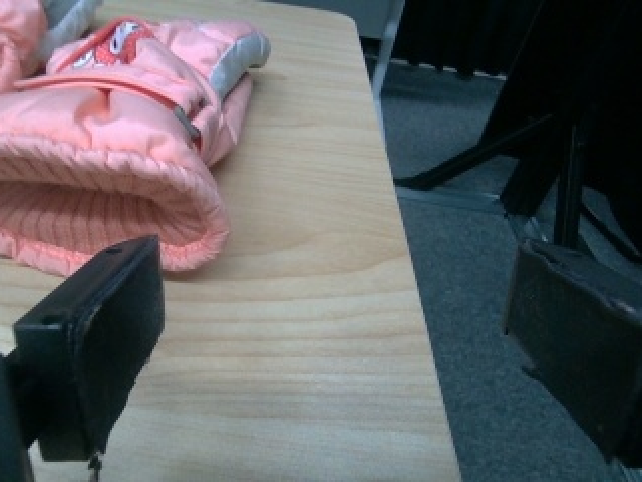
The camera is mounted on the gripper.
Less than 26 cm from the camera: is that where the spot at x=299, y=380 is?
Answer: yes
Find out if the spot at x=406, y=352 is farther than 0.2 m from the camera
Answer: no
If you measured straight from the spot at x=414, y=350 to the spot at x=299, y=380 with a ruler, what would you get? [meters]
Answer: Around 0.042 m.
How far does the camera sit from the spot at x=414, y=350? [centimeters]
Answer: 15.3 cm.
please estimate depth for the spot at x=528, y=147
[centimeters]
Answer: Around 123.1 cm.
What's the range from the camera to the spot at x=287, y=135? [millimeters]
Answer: Roughly 246 mm.
